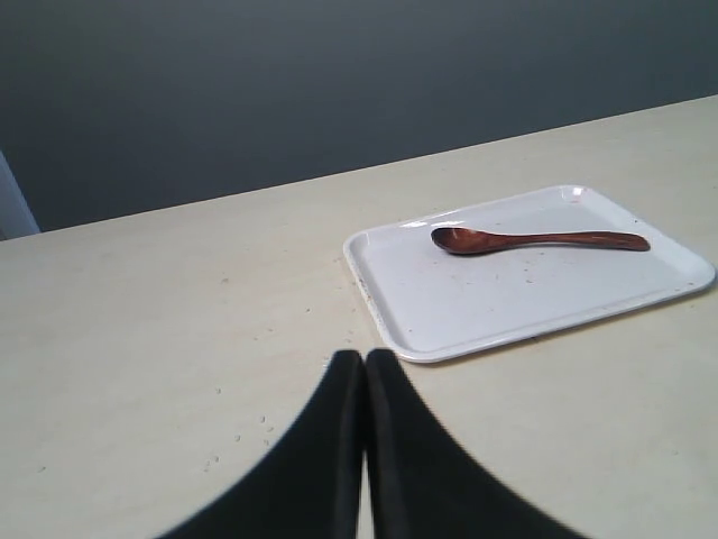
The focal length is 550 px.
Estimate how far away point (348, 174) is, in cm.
71.9
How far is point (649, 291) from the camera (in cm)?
43.5
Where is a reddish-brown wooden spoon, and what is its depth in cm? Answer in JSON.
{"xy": [539, 238], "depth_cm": 51.1}
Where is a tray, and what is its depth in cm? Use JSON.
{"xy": [505, 304], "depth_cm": 44.0}
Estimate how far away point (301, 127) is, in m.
0.905
